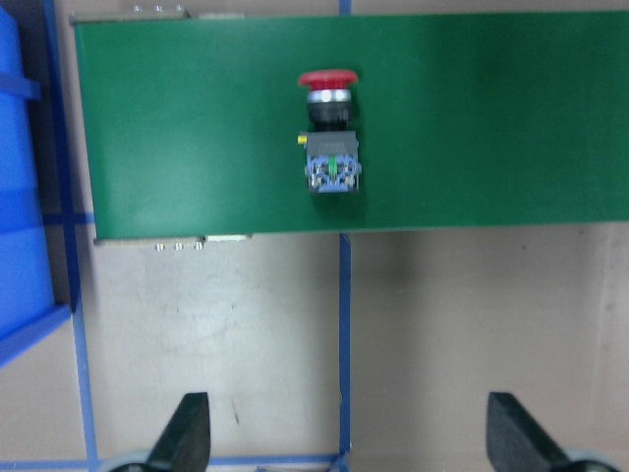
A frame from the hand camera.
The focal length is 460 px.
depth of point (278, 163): 326mm
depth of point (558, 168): 333mm
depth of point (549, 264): 415mm
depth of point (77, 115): 381mm
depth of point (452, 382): 431mm
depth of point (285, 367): 424mm
